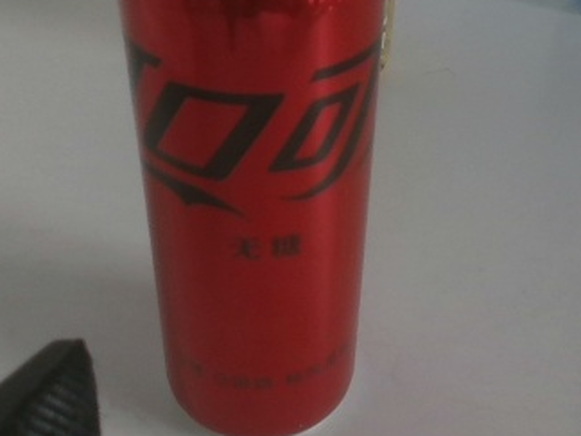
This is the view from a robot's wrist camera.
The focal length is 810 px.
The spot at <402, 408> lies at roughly 0.246 m from the camera.
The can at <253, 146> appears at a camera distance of 0.159 m.
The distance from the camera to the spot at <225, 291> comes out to 0.190 m.
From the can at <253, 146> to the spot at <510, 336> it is 0.146 m.
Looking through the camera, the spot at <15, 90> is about 0.396 m away.
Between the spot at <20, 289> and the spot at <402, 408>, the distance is 0.136 m.
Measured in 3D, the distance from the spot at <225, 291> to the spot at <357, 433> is 0.075 m.
